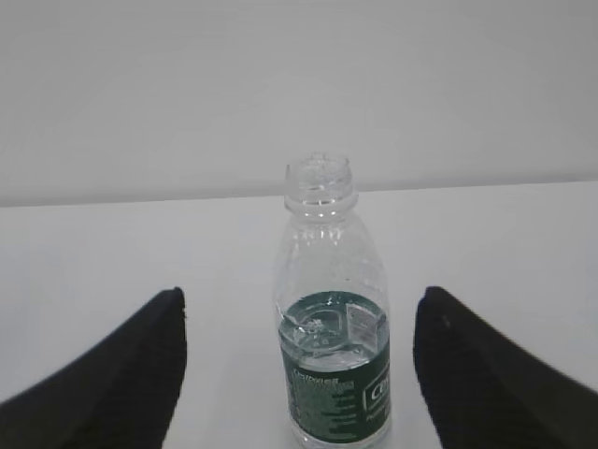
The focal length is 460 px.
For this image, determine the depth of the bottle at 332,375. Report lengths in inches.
8.2 in or so.
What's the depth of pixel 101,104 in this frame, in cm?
54.8 cm, roughly.
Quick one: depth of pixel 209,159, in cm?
Pixel 209,159 sits about 57.8 cm away.
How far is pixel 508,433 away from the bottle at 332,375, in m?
Around 0.143 m, point to point.
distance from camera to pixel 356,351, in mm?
Around 210 mm.
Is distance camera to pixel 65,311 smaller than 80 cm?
Yep.
